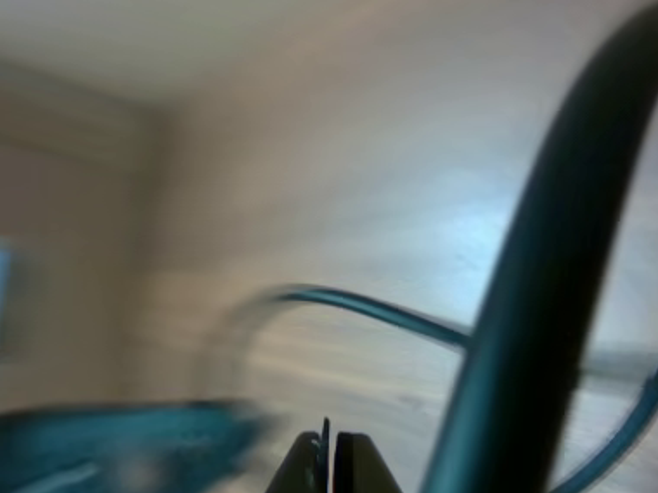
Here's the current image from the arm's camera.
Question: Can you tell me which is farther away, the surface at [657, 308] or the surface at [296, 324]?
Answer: surface at [296, 324]

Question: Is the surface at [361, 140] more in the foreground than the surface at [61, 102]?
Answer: yes

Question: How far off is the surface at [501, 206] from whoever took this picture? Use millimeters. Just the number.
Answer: 378

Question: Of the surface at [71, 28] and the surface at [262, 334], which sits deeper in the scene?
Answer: surface at [71, 28]

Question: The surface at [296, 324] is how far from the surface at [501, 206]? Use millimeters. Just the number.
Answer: 238

